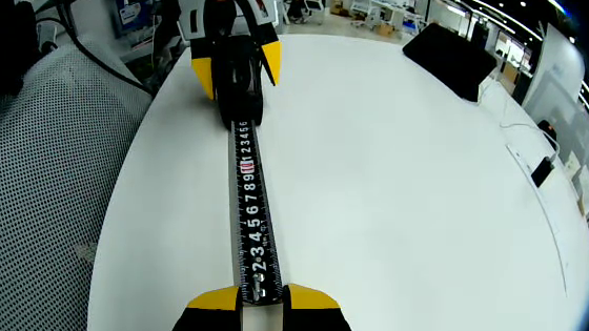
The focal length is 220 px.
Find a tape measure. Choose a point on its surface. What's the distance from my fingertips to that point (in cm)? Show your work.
Where the fingertips would meet: pixel (270, 277), depth: about 12.5 cm
Tape measure: pixel (257, 253), depth: about 12.9 cm
Forward = object depth - fingertip depth = 12.9 - 12.5 = 0.4 cm
Right of the fingertips: about -0.8 cm
Down from the fingertips: about -1.5 cm
Straight-line distance = sqrt(forward^2 + right^2 + down^2) = sqrt(0.4^2 + (-0.8)^2 + (-1.5)^2) = 1.7 cm
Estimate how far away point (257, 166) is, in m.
0.18
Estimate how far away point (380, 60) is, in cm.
36.2
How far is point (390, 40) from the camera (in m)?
2.68
